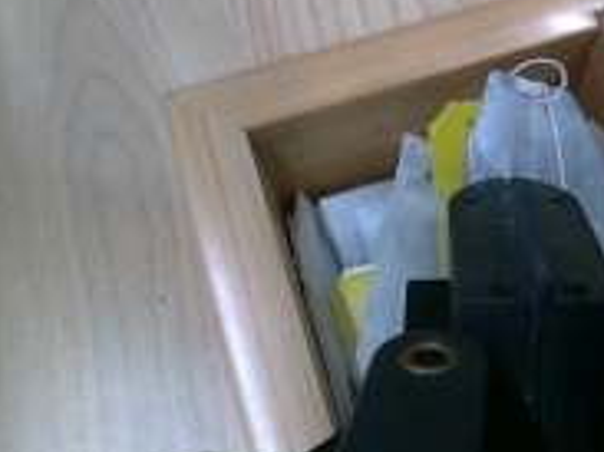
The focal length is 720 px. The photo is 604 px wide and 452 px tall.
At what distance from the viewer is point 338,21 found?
21.9 centimetres

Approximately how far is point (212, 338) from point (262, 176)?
0.072 m

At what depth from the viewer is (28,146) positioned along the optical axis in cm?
21.7

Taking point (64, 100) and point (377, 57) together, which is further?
point (64, 100)

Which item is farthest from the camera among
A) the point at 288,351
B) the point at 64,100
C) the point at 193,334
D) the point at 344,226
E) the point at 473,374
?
the point at 64,100

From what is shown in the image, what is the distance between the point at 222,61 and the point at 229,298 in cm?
12.0

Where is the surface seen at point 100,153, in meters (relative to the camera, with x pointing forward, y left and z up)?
(0.213, 0.054, 0.021)

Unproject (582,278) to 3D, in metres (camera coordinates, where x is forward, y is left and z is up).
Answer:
(0.076, -0.031, -0.006)

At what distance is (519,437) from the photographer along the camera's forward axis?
0.251 ft

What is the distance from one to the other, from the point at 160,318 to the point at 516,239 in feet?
0.407

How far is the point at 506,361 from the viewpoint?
0.249ft

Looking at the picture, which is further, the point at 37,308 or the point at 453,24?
the point at 37,308

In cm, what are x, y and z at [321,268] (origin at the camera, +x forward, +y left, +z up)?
(13.8, -0.4, -0.8)

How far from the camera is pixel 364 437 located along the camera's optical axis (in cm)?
6.1

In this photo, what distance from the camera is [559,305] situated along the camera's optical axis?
2.86 inches

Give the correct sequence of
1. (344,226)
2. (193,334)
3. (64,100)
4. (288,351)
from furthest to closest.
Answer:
1. (64,100)
2. (193,334)
3. (344,226)
4. (288,351)

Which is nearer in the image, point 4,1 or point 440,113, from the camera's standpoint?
point 440,113

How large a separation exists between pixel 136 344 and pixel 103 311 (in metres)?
0.013

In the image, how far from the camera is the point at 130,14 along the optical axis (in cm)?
23.0

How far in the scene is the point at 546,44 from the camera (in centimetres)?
12.2

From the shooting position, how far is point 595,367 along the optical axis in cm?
7.4

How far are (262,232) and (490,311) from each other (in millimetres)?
51

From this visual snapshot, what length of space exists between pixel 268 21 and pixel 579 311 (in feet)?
0.558
